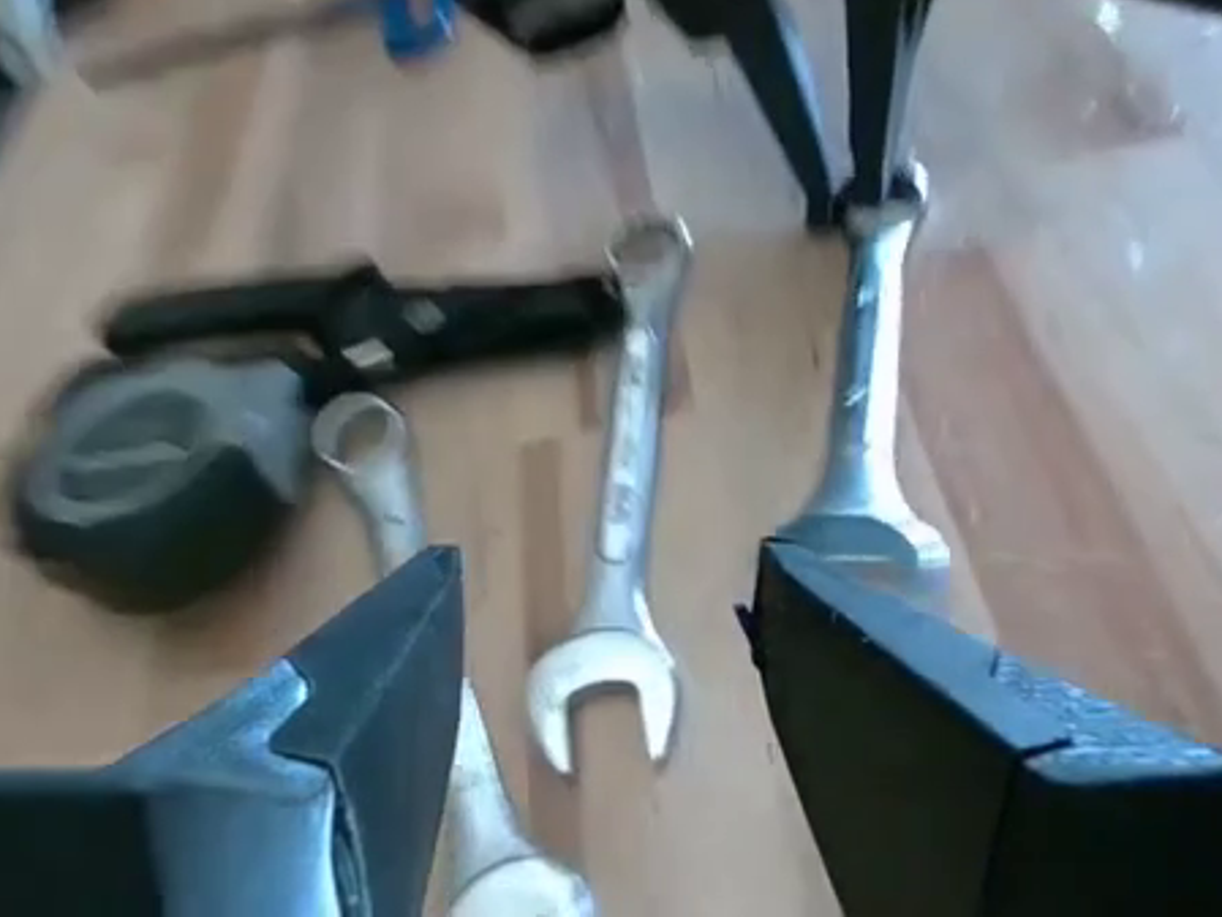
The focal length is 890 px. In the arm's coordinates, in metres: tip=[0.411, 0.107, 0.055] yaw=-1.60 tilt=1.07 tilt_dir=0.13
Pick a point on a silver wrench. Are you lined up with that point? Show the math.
Silver wrench: pixel (855, 526)
Where the gripper would land if lowered vertically: (690, 758)
Error right in the picture: about 0.037 m
Error up in the picture: about 0.040 m
Picture right, in the arm's axes = (cos(yaw), sin(yaw)) = (cos(-1.60), sin(-1.60)) = (-0.029, -1.000)
Picture up, in the arm's axes = (-sin(yaw), cos(yaw)) = (1.000, -0.029)
Move = error right * picture right + error up * picture up = 0.037 * (-0.029, -1.000) + 0.040 * (1.000, -0.029) = (0.039, -0.038) m
New position = tip + move = (0.411, 0.107) + (0.039, -0.038) = (0.450, 0.069) m
Length of the move = sqrt(0.039^2 + (-0.038)^2) = 0.054 m
Lined up (within 0.02 m)? 0.054 >= 0.02, so no
